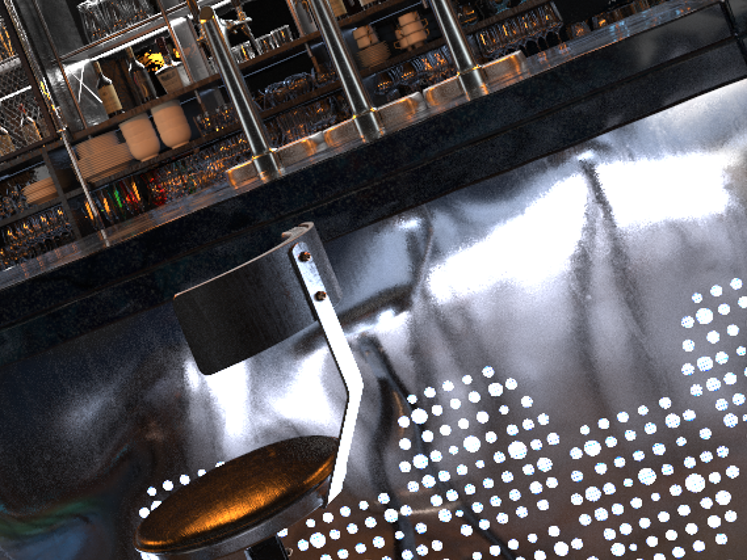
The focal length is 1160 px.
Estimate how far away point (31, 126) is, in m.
5.69
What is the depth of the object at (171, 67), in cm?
553.8
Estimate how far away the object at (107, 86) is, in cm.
562.1
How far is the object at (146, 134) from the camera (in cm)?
545.4
